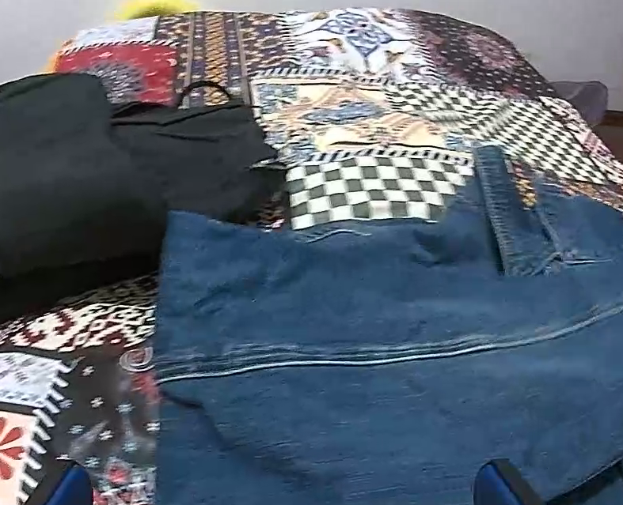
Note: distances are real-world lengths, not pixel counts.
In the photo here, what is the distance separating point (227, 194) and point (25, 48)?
1.26m

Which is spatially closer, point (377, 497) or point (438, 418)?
point (377, 497)

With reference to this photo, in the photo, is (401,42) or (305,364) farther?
(401,42)

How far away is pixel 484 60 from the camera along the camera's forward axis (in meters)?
0.69

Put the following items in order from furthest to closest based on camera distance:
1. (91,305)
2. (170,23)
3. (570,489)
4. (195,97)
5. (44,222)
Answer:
(170,23), (195,97), (91,305), (44,222), (570,489)

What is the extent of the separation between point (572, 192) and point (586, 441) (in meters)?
0.32

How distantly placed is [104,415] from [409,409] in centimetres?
15.7

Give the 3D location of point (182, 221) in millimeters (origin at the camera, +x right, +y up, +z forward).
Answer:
(-70, 18, 261)

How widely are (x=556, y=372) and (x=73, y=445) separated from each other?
25.7cm

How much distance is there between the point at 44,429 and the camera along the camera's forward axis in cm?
21.7

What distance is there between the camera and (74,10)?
1.12 metres

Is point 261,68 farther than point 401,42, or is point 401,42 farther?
point 401,42

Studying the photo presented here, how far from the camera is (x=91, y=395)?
23.9 cm

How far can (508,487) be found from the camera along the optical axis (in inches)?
3.47

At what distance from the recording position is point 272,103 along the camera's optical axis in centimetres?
53.5

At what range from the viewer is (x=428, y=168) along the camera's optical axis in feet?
1.28

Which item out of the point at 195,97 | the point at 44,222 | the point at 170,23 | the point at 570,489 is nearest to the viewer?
the point at 570,489

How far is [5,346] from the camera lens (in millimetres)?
258

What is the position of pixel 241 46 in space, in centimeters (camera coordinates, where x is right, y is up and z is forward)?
(-9.0, 28.5, 61.8)

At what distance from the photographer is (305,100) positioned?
0.55 m

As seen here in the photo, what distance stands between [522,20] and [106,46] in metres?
1.47

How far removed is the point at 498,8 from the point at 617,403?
1604mm

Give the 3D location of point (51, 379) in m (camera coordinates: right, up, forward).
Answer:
(-0.150, -0.069, 0.245)
